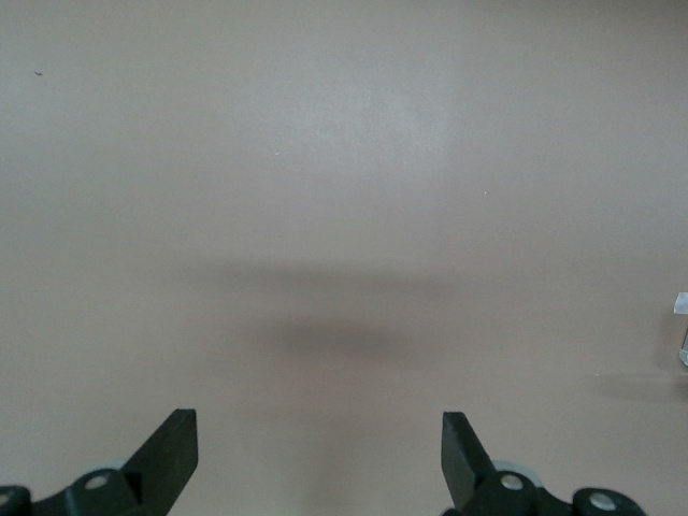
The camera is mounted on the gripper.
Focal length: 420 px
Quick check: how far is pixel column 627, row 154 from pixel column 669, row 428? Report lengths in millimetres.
401 mm
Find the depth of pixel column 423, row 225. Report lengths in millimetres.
552 mm
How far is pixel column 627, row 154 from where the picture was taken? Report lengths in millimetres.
535 mm
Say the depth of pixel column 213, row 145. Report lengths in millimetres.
536 mm
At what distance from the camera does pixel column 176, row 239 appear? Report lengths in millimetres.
557 mm
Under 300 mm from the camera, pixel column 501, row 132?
no
